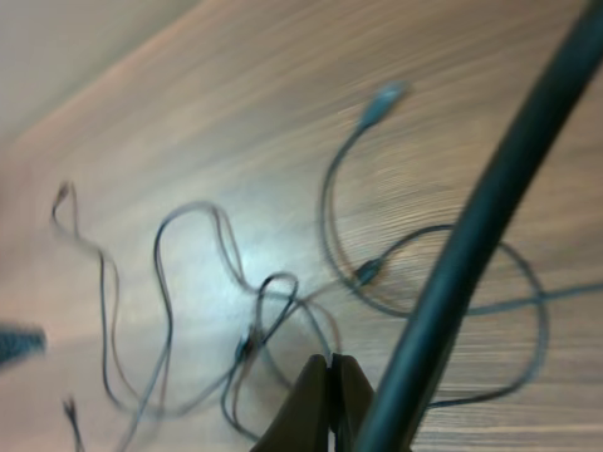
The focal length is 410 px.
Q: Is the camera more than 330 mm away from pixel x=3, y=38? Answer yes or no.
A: yes
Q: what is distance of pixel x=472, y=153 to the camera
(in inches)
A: roughly 11.6 in
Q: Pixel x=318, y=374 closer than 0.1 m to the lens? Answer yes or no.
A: yes
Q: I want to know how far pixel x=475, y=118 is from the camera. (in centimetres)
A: roughly 29.8 cm
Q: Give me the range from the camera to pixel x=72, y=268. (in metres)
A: roughly 0.578 m
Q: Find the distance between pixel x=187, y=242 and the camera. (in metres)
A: roughly 0.456 m
